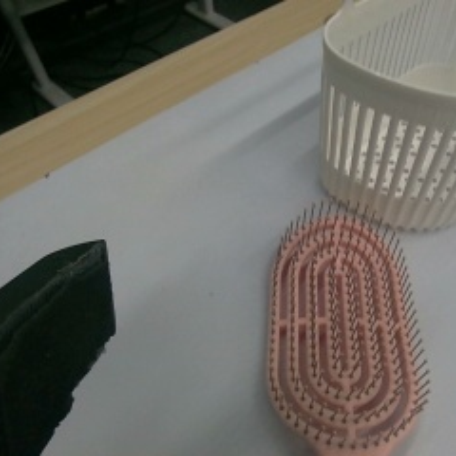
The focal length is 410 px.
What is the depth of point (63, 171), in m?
0.28
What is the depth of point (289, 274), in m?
0.22
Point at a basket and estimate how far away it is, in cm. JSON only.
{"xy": [451, 122], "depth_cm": 17.9}
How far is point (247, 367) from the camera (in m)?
0.20
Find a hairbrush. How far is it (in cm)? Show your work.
Pixel: (348, 329)
Endpoints: (268, 329), (418, 329)
Apparent size = 418 − 268 = 150 px
Actual size ≈ 7.9 cm
Distance = focal length × actual size / apparent size = 410 × 7.9 / 150 = 21.6 cm
